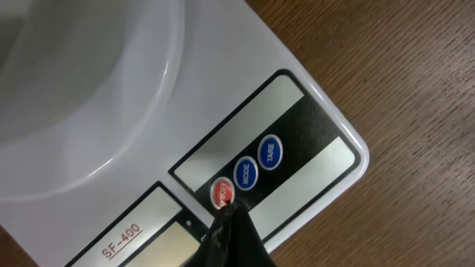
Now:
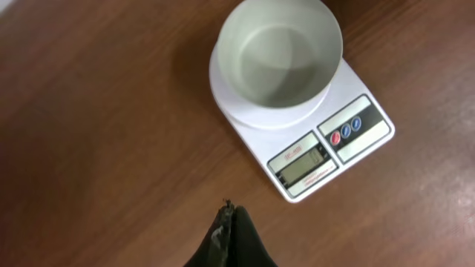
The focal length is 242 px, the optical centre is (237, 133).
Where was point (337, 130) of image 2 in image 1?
[223, 176]
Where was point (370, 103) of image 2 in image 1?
[303, 94]
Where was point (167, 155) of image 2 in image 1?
out of view
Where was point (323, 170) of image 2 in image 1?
out of view
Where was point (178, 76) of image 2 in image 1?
out of view
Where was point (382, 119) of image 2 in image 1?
[336, 135]
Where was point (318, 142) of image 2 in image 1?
[181, 207]
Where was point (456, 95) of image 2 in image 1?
out of view
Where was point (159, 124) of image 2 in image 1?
out of view
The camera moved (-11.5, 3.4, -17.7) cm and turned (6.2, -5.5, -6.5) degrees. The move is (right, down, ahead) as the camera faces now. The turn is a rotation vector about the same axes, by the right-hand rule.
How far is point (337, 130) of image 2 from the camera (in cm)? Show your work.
Same point in image 1: (223, 176)
Lens distortion: small
With the camera's turn undone = (223, 176) rotated by (-6.2, 5.5, 6.5) degrees = (240, 203)
Shift in x = 240 − 337 = -97 px
Pixels from centre = 240 − 237 = 3 px
Depth = (focal length × move right − pixels from centre × move ahead) ÷ shift = (242 × (-11.5) − 3 × (-17.7)) ÷ (-97) = (-2783 − (-53.1)) ÷ (-97) = -2729.9 ÷ (-97) = 28.1 cm
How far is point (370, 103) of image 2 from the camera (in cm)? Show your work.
Same point in image 1: (303, 94)
Lens distortion: small
With the camera's turn undone = (303, 94) rotated by (-6.2, 5.5, 6.5) degrees = (331, 129)
Shift in x = 331 − 370 = -39 px
Pixels from centre = 331 − 237 = 94 px
Depth = (focal length × move right − pixels from centre × move ahead) ÷ shift = (242 × (-11.5) − 94 × (-17.7)) ÷ (-39) = (-2783 − (-1663.8)) ÷ (-39) = -1119.2 ÷ (-39) = 28.7 cm
